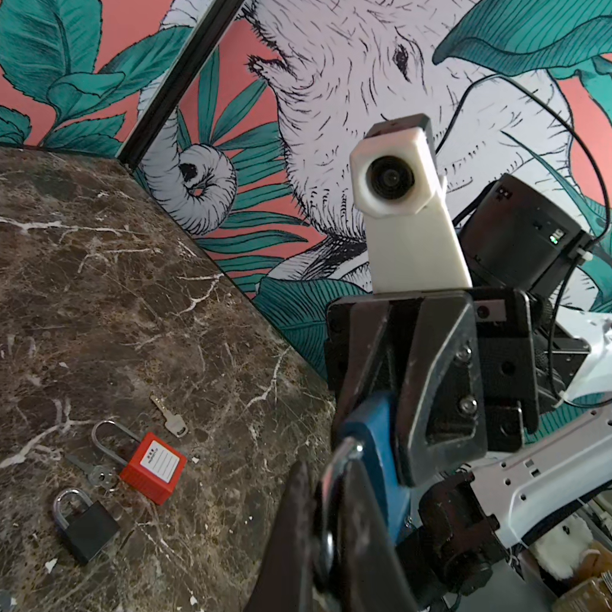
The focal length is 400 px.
From the wrist camera's view, if the gripper slides right, is it moving toward or away from the red padlock located at [154, 469]?
(A) away from (B) toward
=> A
To spot the small black padlock located at [85, 524] near the beginning of an edge-to-edge sweep of the photo, should the sweep begin at the right or left edge?
(A) left (B) right
=> A
In a 180-degree rotated copy of this photo, is the gripper to the right of the red padlock located at [154, 469]?
(A) yes (B) no
=> B
If the small black padlock located at [85, 524] slid a bit rightward in the camera's view, would the room between it and the gripper become larger or smaller?
(A) smaller (B) larger
=> A
